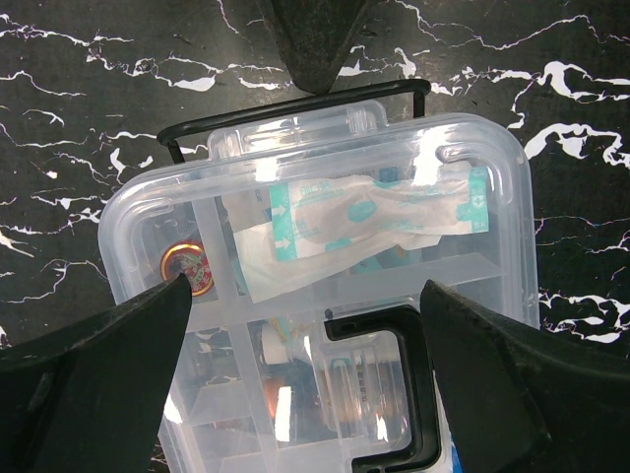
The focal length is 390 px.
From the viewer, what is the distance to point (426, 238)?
0.518 feet

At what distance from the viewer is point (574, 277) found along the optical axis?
0.960 feet

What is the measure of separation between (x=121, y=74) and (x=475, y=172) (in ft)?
0.758

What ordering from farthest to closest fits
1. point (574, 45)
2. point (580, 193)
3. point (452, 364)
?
point (580, 193) → point (574, 45) → point (452, 364)

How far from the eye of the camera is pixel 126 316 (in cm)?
10.1

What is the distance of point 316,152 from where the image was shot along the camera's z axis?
0.484 feet

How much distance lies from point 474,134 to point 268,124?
0.253ft

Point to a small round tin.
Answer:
(187, 268)

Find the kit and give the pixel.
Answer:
(492, 168)

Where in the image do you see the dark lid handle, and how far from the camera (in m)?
(418, 393), 0.162 m

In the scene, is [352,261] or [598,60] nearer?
[352,261]

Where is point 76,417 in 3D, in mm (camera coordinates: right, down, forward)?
(-47, 36, 77)

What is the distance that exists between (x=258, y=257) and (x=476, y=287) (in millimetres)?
91

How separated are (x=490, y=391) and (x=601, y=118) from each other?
26.4 centimetres

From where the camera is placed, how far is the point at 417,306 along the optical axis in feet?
0.502

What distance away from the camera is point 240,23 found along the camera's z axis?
24.6 centimetres

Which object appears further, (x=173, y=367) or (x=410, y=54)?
(x=410, y=54)

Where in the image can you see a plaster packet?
(374, 212)

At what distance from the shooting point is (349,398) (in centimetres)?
16.6

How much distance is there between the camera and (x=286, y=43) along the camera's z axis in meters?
0.121

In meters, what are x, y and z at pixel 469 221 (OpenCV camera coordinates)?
(0.065, -0.007, 0.154)
